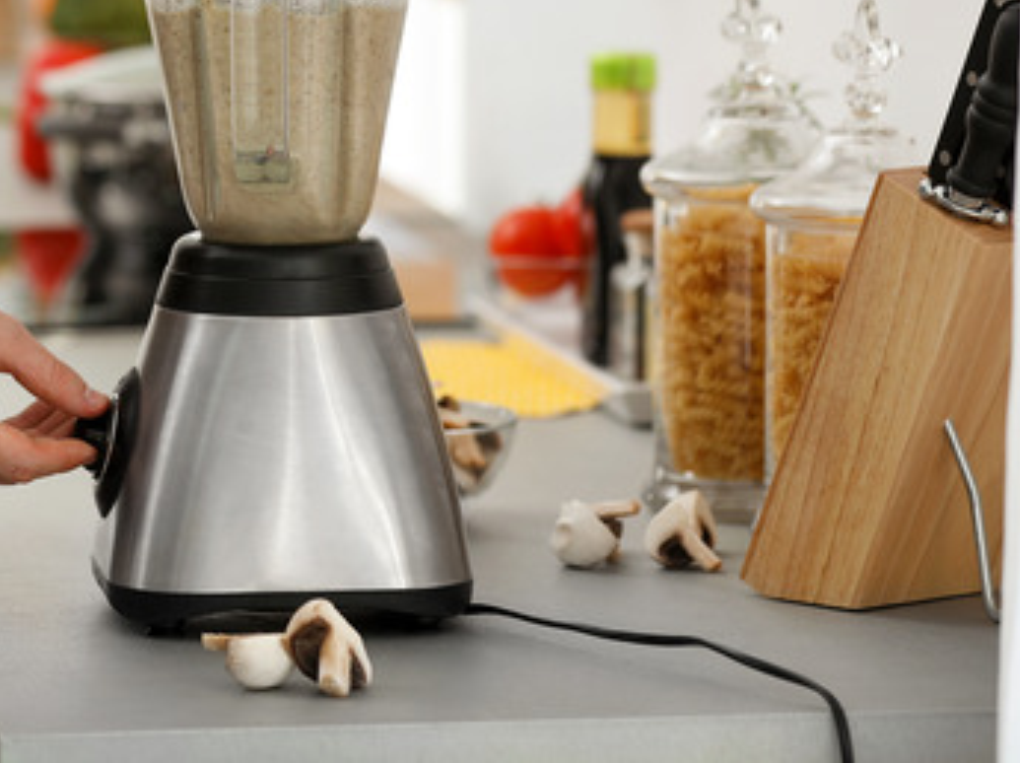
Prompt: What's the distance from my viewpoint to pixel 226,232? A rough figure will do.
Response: 2.1 m or so.

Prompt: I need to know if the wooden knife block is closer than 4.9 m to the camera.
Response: yes

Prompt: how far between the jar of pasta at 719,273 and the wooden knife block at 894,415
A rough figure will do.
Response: It comes to 0.3 m.

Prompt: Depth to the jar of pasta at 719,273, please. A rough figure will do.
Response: 2.4 m or so.

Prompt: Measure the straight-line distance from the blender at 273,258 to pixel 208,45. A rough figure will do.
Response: The distance is about 0.1 m.

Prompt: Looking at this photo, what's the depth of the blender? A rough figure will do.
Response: It's roughly 2.1 m from the lens.

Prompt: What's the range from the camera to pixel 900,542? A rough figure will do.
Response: I'd say 2.2 m.

